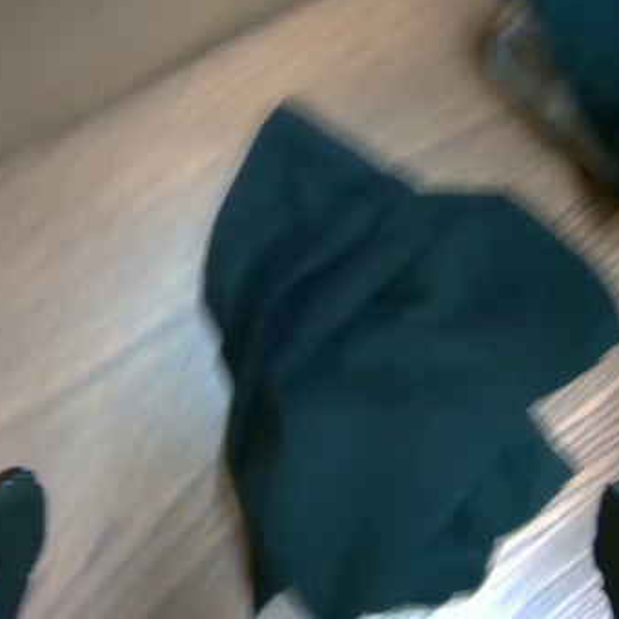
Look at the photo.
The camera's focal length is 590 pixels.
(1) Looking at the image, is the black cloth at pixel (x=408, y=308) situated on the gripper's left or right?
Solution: right
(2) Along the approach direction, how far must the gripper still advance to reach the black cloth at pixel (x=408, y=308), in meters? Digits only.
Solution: 0.280
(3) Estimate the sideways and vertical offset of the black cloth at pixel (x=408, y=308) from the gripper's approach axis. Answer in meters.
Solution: 0.056 to the right, 0.112 down
